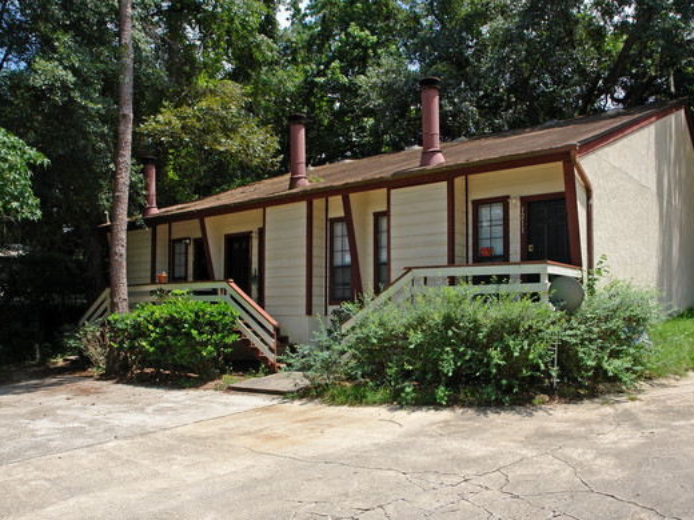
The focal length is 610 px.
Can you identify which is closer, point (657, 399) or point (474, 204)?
point (657, 399)

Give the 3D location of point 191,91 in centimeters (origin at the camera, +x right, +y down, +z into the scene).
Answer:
(-497, -541, 1977)

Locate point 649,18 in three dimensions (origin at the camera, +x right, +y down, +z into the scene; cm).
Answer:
(943, -755, 1873)

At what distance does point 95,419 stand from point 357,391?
12.2 ft

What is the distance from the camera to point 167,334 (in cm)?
1171

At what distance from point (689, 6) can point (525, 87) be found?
5661 mm

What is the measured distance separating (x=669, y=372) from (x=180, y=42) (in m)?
17.1

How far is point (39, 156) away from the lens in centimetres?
1091

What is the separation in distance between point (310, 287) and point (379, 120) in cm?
1148

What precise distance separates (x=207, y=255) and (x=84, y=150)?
12.7ft

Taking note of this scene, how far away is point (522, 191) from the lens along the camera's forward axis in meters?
11.0

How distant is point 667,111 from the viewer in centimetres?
1416

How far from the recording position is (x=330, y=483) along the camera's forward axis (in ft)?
16.8

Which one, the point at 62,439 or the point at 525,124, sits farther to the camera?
the point at 525,124

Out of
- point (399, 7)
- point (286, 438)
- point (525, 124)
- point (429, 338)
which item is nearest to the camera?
point (286, 438)

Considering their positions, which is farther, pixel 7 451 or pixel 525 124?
pixel 525 124

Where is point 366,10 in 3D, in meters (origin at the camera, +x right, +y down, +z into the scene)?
(0.91, -11.68, 28.49)

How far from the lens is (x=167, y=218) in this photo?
16.9 metres

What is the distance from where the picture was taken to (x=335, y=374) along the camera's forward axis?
9.61m

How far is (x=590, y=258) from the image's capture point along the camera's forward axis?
10.1 meters

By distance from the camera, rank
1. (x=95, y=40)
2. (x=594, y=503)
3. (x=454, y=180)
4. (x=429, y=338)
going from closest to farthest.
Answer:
(x=594, y=503)
(x=429, y=338)
(x=454, y=180)
(x=95, y=40)

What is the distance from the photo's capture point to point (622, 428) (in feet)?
20.5

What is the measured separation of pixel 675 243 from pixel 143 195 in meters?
14.6
